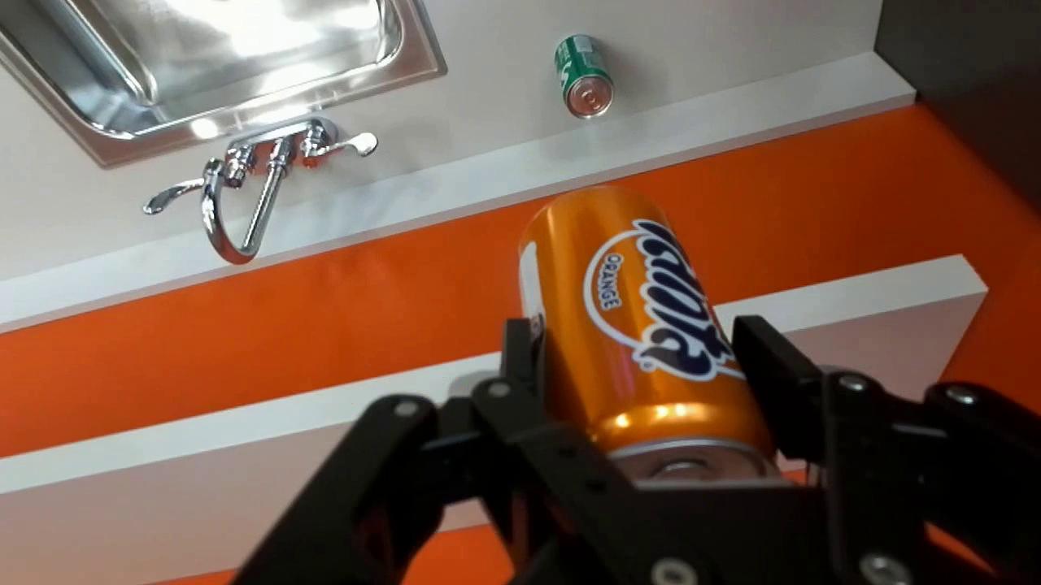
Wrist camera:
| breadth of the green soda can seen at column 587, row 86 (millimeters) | 49 |
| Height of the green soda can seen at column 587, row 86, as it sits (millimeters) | 101 |
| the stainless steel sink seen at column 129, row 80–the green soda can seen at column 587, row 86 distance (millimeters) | 600 |
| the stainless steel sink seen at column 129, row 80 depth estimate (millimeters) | 775 |
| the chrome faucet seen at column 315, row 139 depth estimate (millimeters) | 742 |
